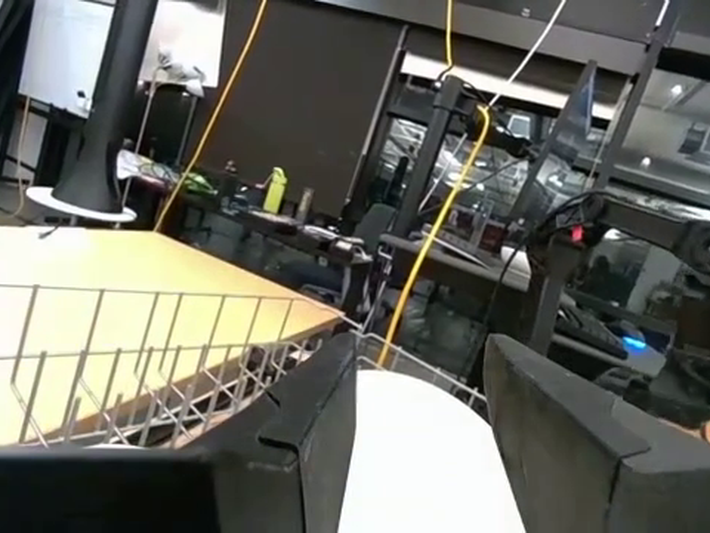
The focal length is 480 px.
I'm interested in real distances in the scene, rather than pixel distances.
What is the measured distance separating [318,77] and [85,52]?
163.1 centimetres

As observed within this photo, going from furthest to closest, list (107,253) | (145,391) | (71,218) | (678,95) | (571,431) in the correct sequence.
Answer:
(678,95) → (71,218) → (107,253) → (145,391) → (571,431)

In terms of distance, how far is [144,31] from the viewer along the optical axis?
175.7 centimetres

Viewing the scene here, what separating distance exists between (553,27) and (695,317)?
2.87 meters

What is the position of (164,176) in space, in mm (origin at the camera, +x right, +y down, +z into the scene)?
(-965, -454, 2457)

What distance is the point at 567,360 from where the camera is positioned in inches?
42.81

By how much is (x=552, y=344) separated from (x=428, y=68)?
2532mm

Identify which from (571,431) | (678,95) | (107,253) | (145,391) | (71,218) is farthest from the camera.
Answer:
(678,95)

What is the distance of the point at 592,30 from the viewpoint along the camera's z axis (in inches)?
109.07

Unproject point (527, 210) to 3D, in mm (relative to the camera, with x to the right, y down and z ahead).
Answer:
(400, -128, 1100)

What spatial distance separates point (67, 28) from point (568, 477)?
4.22 metres

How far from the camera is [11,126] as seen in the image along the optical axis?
3557mm

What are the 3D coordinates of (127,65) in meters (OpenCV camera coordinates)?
(-0.825, -0.729, 1.758)

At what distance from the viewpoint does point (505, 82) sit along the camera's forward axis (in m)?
2.94

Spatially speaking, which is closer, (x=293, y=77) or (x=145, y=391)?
(x=145, y=391)

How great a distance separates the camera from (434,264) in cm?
106.5

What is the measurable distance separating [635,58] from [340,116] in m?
1.85

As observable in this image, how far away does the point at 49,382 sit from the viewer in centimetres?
58.2

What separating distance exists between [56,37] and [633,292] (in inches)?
170.40

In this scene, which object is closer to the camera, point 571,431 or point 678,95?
point 571,431

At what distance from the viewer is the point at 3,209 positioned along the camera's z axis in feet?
10.27

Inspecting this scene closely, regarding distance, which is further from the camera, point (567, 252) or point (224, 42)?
point (224, 42)

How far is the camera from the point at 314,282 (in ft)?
9.85
